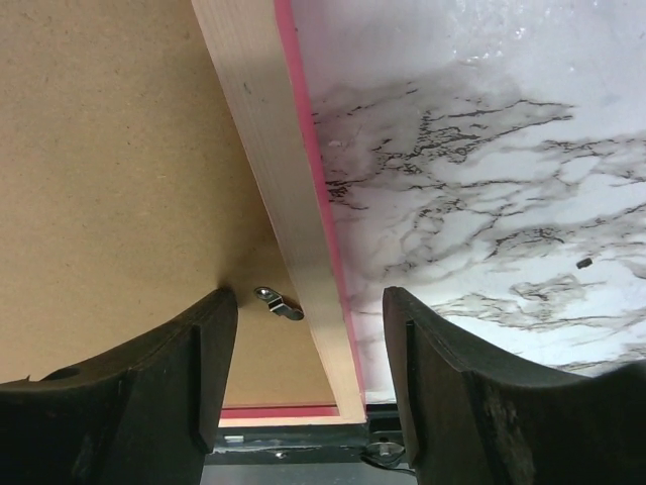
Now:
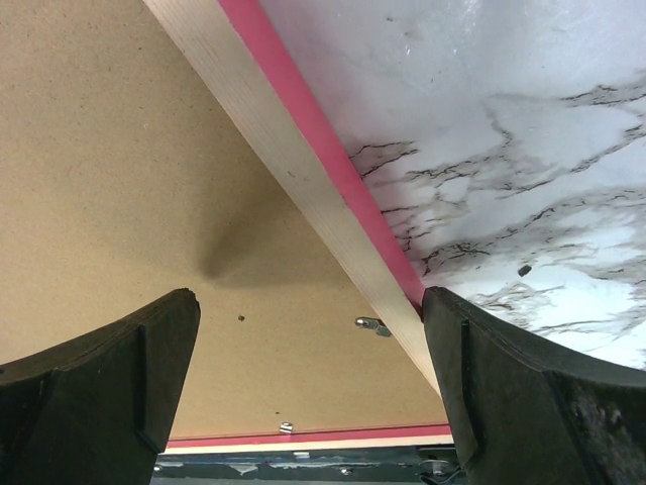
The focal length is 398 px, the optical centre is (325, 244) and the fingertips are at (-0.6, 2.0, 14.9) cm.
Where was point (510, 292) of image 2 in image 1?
[555, 283]
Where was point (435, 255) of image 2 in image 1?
[512, 238]
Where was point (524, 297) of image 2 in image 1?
[564, 289]
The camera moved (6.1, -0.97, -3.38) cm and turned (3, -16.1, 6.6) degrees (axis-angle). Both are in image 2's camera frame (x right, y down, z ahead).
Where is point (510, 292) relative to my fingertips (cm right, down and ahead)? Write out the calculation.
In image 1: (555, 283)
Lens distortion: small
Corrected for the turn = (555, 283) rotated by (-3, 16.1, -6.6) degrees = (746, 276)
Disparity in x = 746 - 510 = 236 px
Pixels from centre = 746 - 325 = 421 px
Depth = (focal length * move right - pixels from centre * move ahead) / disparity = (398 * 6.1 - 421 * (-3.38)) / 236 = (2427.8 - (-1422.98)) / 236 = 3850.78 / 236 = 16.3 cm
Right of the camera = (x - centre x) * depth / focal length = (510 - 325) * 16.3 / 398 = 7.6 cm
Down from the camera = (y - centre y) * depth / focal length = (292 - 244) * 16.3 / 398 = 2.0 cm
From the fingertips = (right, down, depth) - fingertips = (7.6, 2.0, 16.3) - (-0.6, 2.0, 14.9) = (8.2, 0.0, 1.4) cm
Between the fingers? no
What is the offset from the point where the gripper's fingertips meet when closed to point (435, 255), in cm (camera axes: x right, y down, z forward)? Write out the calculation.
In image 1: (512, 238)
Lens distortion: small
Corrected for the turn = (512, 238) rotated by (-3, 16.1, -6.6) degrees = (672, 227)
Disparity in x = 672 - 435 = 237 px
Pixels from centre = 672 - 325 = 347 px
Depth = (focal length * move right - pixels from centre * move ahead) / disparity = (398 * 6.1 - 347 * (-3.38)) / 237 = (2427.8 - (-1172.86)) / 237 = 3600.66 / 237 = 15.2 cm
Right of the camera = (x - centre x) * depth / focal length = (435 - 325) * 15.2 / 398 = 4.2 cm
Down from the camera = (y - centre y) * depth / focal length = (255 - 244) * 15.2 / 398 = 0.4 cm
From the fingertips = (right, down, depth) - fingertips = (4.2, 0.4, 15.2) - (-0.6, 2.0, 14.9) = (4.8, -1.6, 0.3) cm
Between the fingers? maybe
